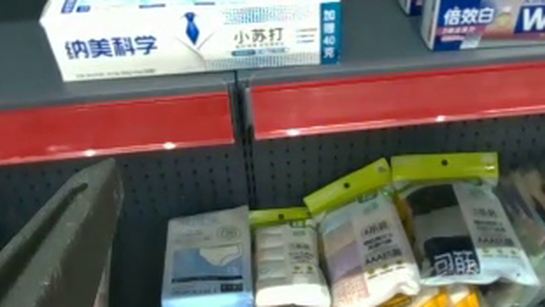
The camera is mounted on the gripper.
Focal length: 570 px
- Depth ordering question: point (x=127, y=283) in front of point (x=528, y=74) relative to the camera? (yes/no)
- No
- How far is point (x=239, y=271) from point (x=235, y=211)? No need to be exact.
- About 5 inches, straight-line.
- Point (x=235, y=211) vs point (x=214, y=35): is the first one farther from the camera? (yes/no)
- Yes
- Which is farther from the spot the photo was taken from, point (x=239, y=271) or point (x=244, y=95)?
- Looks like point (x=239, y=271).
- What is the true 3D distance from point (x=528, y=74) to point (x=214, y=35)? No need to be exact.
- I get 10 inches.
